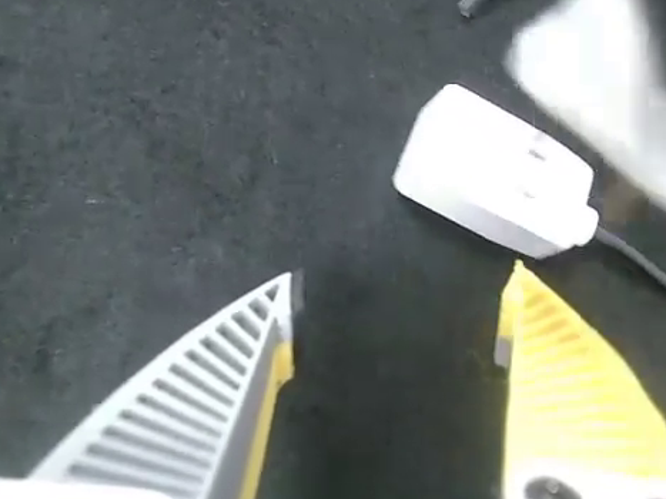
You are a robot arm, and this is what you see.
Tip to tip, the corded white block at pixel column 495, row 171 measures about 0.06m.
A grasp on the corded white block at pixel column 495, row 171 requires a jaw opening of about 0.03m.
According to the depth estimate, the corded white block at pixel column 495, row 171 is 0.17m from the camera.
